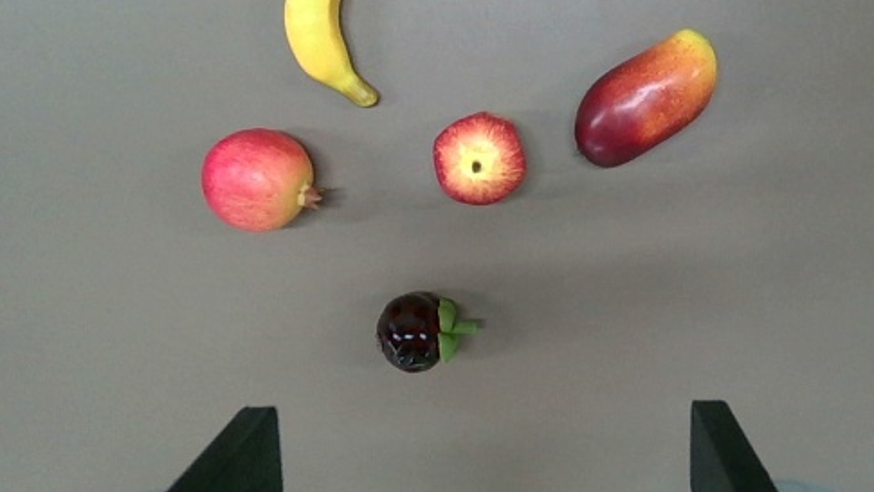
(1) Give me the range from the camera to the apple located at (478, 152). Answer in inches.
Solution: 19.5 inches
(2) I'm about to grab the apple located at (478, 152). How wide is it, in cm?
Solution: 6.5 centimeters
